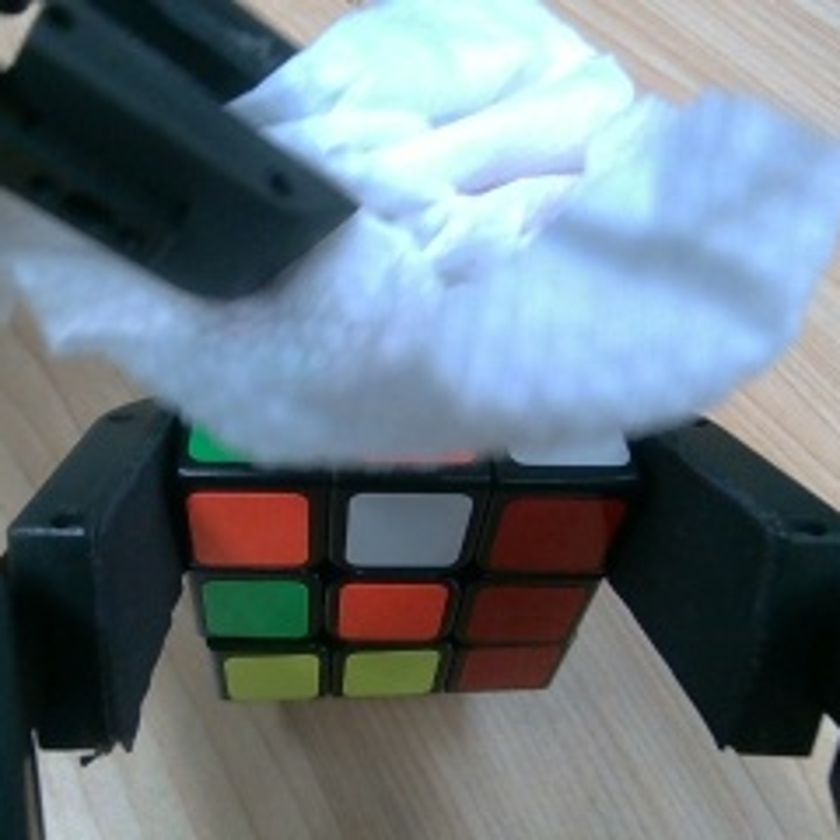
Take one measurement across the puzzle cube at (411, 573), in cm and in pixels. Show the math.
True size ≈ 4.9 cm
Edge pixels: (190, 564), (596, 581)
Size in pixels = √((596 − 190)² + (581 − 564)²) = 406 px
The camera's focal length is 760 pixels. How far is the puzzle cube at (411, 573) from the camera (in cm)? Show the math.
Distance = focal length × true size / size in pixels = 760 × 4.9 / 406 = 9.2 cm
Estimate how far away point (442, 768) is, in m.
0.143
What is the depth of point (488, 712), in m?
0.149
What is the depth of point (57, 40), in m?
0.071
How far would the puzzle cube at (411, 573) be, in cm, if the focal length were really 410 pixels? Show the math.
Distance = focal length × true size / size in pixels = 410 × 4.9 / 406 = 4.9 cm
